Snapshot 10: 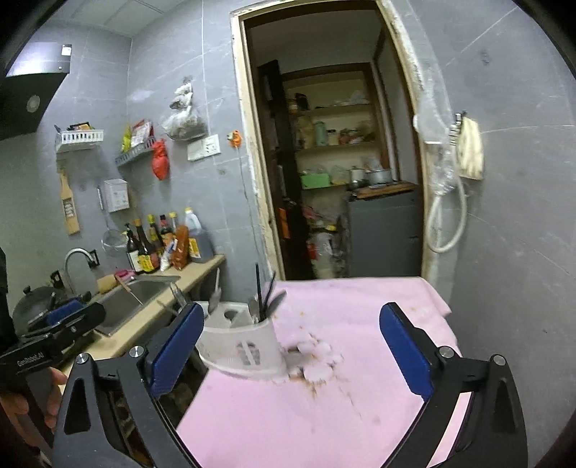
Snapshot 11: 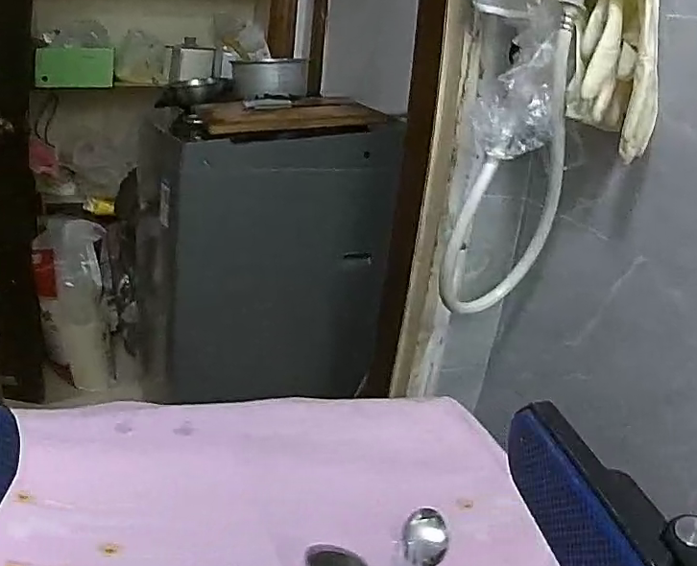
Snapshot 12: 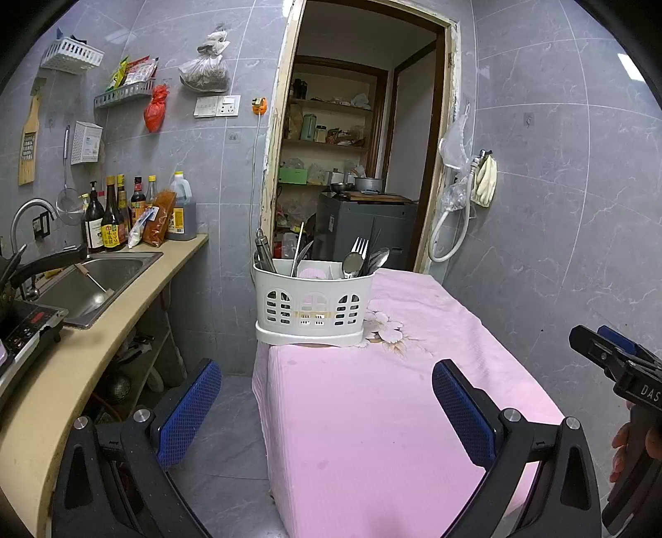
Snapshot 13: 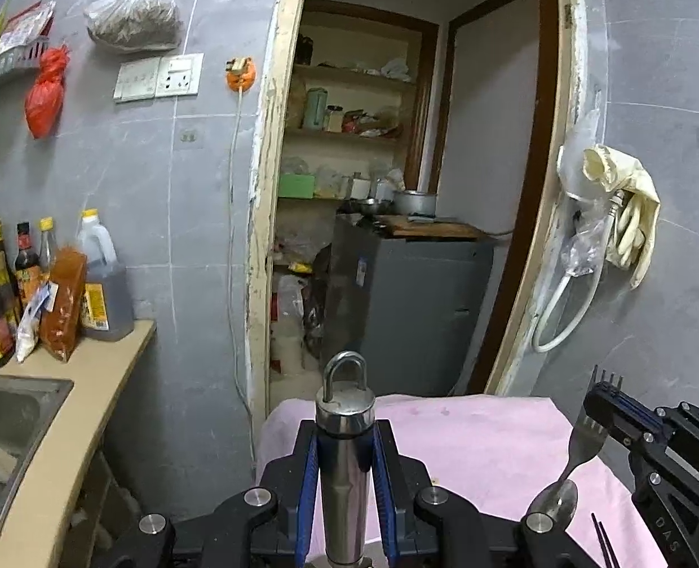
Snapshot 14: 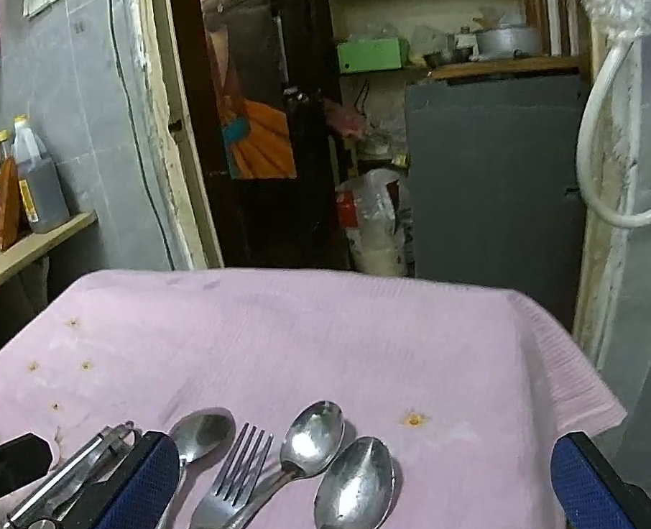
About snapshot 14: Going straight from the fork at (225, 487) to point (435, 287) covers 8.6 inches.
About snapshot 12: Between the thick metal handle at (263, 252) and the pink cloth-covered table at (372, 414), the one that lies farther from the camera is the thick metal handle.
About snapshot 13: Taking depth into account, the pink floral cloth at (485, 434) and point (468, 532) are 18.3 inches apart.
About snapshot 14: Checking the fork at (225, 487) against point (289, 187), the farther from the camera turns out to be point (289, 187).
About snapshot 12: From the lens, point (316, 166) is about 81.1 inches away.
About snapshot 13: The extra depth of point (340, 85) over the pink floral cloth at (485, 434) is 51.8 inches.
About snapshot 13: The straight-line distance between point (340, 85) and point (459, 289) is 53.7 inches.
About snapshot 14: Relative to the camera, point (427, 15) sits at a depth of 63.9 inches.
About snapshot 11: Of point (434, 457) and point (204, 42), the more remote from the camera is point (204, 42).
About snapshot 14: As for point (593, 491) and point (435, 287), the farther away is point (435, 287).
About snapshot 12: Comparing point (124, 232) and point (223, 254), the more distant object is point (223, 254).
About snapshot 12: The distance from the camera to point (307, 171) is 80.5 inches.
